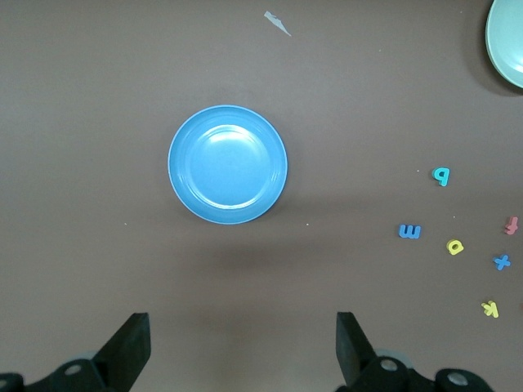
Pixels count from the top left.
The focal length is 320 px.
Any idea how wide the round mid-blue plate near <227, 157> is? It measures about 19.7 centimeters.
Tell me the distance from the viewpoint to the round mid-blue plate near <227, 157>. It's 54.0 centimeters away.
